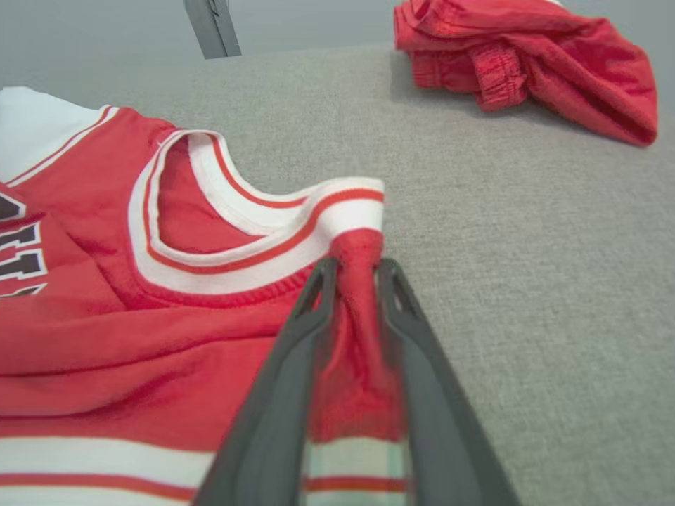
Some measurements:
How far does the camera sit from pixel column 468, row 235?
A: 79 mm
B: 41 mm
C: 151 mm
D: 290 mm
C

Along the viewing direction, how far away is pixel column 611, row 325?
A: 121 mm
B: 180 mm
A

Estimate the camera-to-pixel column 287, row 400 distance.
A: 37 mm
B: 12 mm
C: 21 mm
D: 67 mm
D

